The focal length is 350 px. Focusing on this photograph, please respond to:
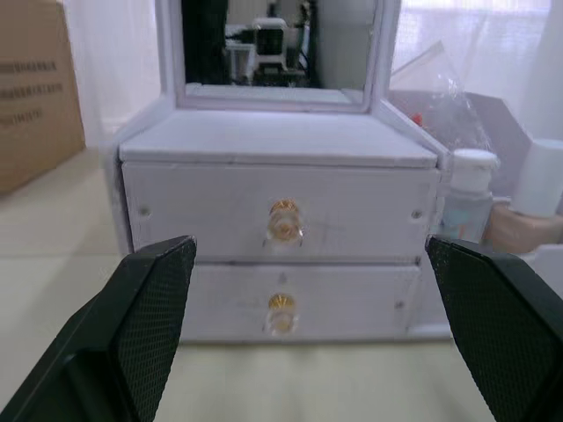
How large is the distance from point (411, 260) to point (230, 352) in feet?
0.380

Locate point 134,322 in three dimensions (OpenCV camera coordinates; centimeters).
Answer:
(-2.6, 2.1, 6.2)

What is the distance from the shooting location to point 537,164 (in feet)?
0.660

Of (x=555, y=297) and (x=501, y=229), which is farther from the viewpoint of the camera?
(x=501, y=229)

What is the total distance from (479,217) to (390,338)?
0.090 meters

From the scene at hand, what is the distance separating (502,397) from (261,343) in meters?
0.152

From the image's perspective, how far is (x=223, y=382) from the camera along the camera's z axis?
184 mm

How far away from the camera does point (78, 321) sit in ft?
0.200

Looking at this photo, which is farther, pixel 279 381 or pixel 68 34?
pixel 68 34

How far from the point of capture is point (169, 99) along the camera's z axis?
24.8 centimetres

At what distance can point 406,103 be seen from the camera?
31.0 centimetres

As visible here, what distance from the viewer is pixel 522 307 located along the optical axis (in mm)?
63

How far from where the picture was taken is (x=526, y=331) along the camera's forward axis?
6.2cm

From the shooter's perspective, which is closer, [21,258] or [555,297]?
[555,297]

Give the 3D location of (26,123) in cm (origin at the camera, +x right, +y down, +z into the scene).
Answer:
(-32.2, -10.8, 43.8)

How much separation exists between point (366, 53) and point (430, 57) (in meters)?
0.084

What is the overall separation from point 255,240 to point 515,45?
2.836ft

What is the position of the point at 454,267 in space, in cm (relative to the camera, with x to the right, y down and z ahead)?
(4.4, 1.5, 8.7)

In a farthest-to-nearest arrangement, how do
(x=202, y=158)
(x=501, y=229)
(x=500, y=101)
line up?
(x=500, y=101) → (x=501, y=229) → (x=202, y=158)

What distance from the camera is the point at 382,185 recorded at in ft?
0.547

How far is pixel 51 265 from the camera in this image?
0.290m

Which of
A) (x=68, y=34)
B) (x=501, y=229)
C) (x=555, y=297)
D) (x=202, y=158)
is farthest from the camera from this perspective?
(x=68, y=34)

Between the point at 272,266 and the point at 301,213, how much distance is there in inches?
1.29
